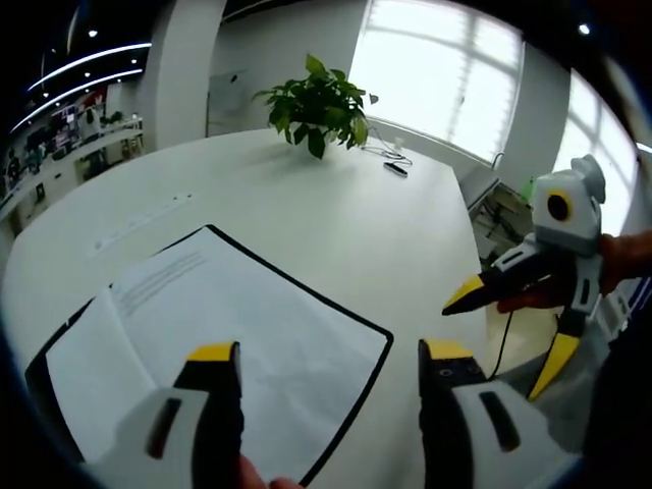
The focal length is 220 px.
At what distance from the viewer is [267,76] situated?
2.060 meters

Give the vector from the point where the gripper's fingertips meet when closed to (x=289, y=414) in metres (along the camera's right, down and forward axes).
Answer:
(-0.035, 0.076, 0.014)

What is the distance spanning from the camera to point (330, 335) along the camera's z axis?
0.194m

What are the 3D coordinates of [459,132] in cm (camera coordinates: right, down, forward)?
(132.9, -113.3, 167.1)

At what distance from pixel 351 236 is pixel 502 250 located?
2.140m

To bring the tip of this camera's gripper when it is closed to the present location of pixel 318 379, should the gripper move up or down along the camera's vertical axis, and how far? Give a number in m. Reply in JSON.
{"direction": "down", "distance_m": 0.057}

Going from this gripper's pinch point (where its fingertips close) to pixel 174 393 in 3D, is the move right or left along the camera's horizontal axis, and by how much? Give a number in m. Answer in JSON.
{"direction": "left", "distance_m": 0.057}

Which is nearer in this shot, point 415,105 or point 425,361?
point 425,361

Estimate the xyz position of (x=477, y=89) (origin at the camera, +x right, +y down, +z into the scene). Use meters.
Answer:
(1.478, -1.549, 1.320)

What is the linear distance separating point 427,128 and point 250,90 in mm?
2309

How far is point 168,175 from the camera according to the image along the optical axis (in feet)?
1.498

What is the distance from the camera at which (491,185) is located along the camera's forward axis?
59.5 cm

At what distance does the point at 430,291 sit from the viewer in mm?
289

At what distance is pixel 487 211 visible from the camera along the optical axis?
1.757 metres

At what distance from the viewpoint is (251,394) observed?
0.447 ft

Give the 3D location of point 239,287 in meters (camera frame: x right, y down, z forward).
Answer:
(-0.101, 0.049, 0.225)

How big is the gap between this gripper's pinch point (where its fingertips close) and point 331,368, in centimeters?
7.2

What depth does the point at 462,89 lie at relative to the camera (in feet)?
4.608

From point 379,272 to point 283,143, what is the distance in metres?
0.822

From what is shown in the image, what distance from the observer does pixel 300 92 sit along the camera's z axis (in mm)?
580

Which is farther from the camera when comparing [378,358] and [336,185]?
[336,185]

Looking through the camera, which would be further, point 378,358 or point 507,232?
point 507,232

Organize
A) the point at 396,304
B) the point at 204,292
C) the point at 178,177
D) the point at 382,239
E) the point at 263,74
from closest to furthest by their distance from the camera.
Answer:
1. the point at 204,292
2. the point at 396,304
3. the point at 382,239
4. the point at 178,177
5. the point at 263,74

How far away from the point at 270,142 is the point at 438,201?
748 millimetres

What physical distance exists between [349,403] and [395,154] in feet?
4.148

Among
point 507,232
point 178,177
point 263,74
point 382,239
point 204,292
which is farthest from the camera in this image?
point 263,74

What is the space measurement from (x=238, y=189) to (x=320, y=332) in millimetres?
368
